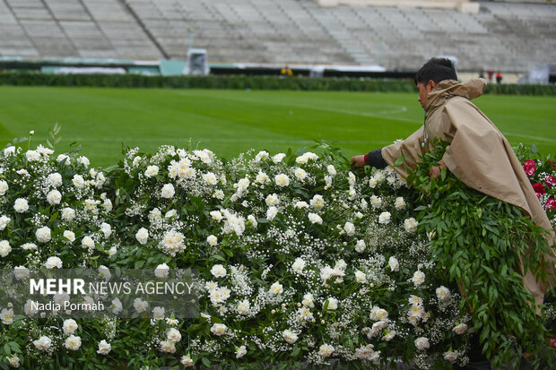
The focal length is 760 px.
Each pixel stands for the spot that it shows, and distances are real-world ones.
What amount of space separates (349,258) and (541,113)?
21799 millimetres

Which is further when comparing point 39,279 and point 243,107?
point 243,107

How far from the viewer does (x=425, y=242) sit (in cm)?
497

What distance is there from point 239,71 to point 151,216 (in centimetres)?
4195

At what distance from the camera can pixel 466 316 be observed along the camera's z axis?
465cm

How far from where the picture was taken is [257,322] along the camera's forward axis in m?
4.56

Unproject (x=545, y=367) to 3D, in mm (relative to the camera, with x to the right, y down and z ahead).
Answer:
(1574, 1076, 4449)

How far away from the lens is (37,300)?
172 inches

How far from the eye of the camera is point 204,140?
14.2 meters

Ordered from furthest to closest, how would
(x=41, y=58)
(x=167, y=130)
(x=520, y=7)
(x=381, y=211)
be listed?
1. (x=520, y=7)
2. (x=41, y=58)
3. (x=167, y=130)
4. (x=381, y=211)

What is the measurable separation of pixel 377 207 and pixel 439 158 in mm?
778

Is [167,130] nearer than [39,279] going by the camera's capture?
No

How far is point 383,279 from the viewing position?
4793 mm

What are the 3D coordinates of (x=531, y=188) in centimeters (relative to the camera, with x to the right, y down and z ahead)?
(149, 2, 444)

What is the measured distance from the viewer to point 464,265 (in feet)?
13.9

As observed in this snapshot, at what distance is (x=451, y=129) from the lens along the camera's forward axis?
4.50 m

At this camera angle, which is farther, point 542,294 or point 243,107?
point 243,107

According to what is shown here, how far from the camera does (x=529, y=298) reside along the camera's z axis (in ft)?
13.8

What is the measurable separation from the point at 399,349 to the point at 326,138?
1070 centimetres

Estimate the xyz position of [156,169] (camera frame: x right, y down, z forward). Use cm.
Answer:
(-80, -10, 501)

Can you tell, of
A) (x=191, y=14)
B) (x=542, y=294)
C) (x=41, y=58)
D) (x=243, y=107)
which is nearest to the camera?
(x=542, y=294)

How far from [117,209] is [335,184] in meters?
1.54

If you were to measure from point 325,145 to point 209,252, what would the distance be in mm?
1376
